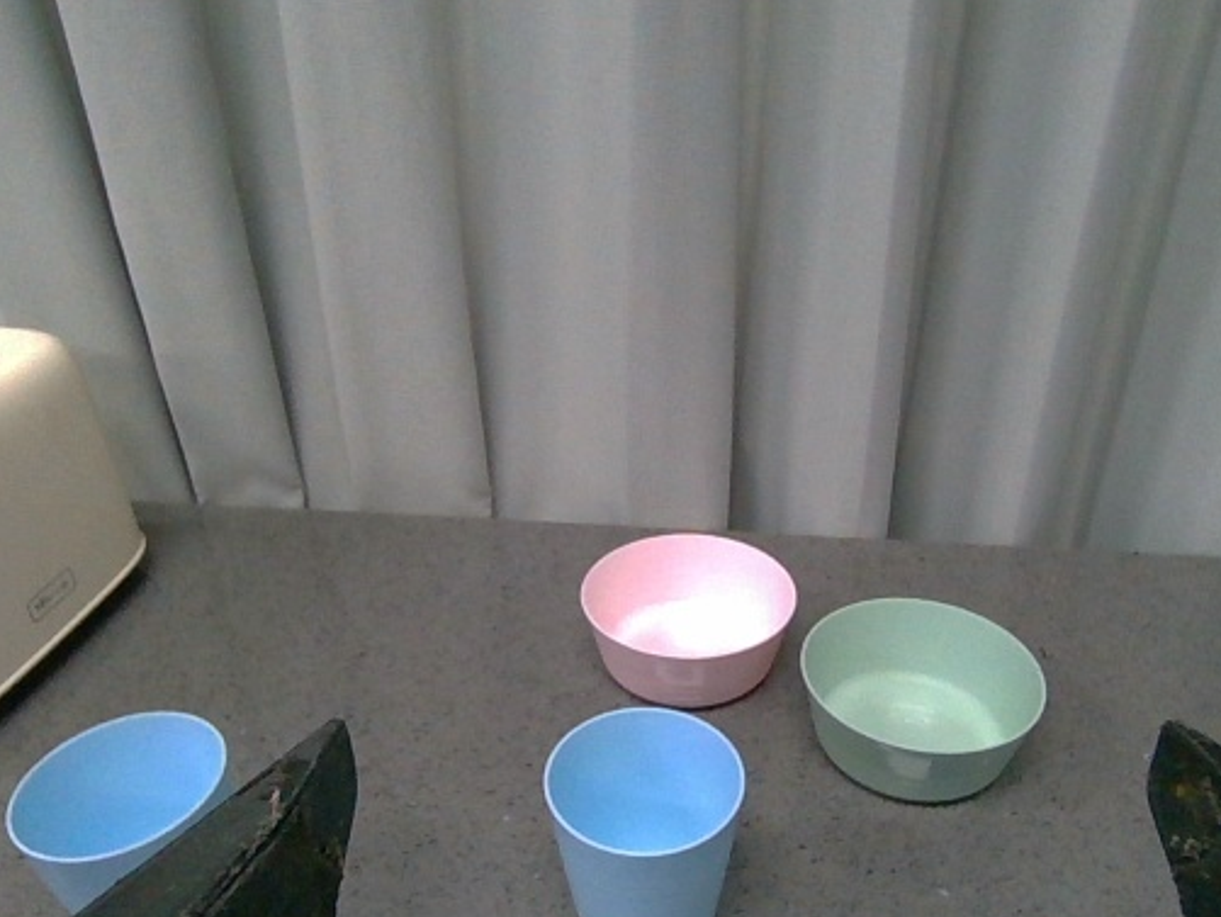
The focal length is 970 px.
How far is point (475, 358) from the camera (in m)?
0.656
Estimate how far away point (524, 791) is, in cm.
47.1
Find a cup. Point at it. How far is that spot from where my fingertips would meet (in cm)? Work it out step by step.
Where the fingertips would meet: at (729, 747), depth ≈ 10.0 cm
Cup: at (643, 784), depth ≈ 41.3 cm
Ahead = object depth - fingertip depth = 41.3 - 10.0 = 31.3 cm
Right of the fingertips ≈ -1.2 cm
Down from the fingertips ≈ 8.6 cm
Distance = √(ahead² + right² + down²) = √(31.3² + (-1.2)² + 8.6²) = 32.5 cm
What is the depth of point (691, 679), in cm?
49.9
